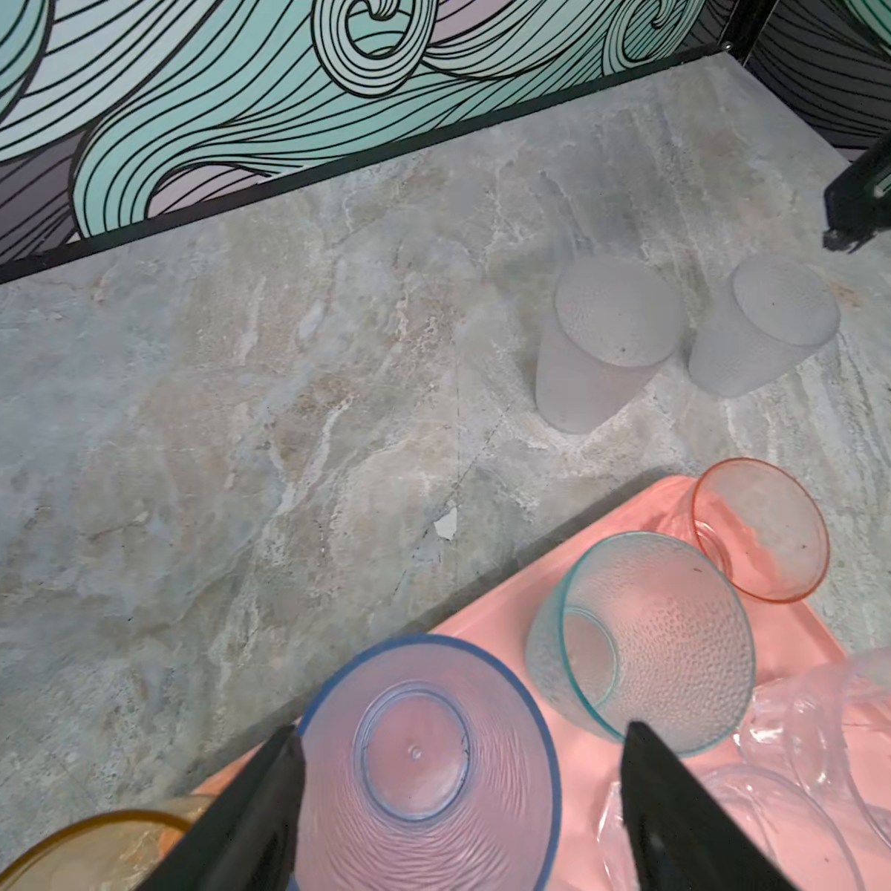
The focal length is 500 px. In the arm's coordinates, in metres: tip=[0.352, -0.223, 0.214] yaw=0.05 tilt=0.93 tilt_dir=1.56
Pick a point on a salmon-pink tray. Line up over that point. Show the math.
Salmon-pink tray: at (797, 641)
Going straight down, the gripper lands at: (446, 728)
Gap right in the image: about 0.233 m
Gap up in the image: about 0.042 m
Image right, in the arm's axes = (cos(yaw), sin(yaw)) = (cos(0.05), sin(0.05)) = (0.999, 0.050)
Image up, in the arm's axes = (-sin(yaw), cos(yaw)) = (-0.050, 0.999)
Move = gap right * image right + gap up * image up = 0.233 * (0.999, 0.050) + 0.042 * (-0.050, 0.999) = (0.231, 0.054) m
Goal = tip + move = (0.352, -0.223) + (0.231, 0.054) = (0.583, -0.169) m
Length of the move = sqrt(0.231^2 + 0.054^2) = 0.237 m
Lined up to begin with (within 0.02 m)? 0.237 >= 0.02, so no
